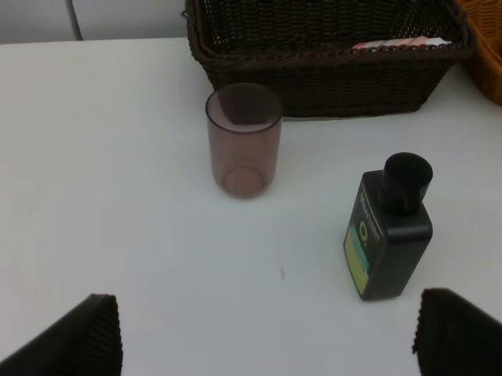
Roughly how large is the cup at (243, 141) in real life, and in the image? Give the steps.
True size ≈ 11.0 cm
Edge pixels: (243, 83), (243, 198)
Size in pixels = 198 - 83 = 115 px
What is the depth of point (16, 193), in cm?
46.6
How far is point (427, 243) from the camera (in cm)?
33.7
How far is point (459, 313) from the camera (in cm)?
10.3
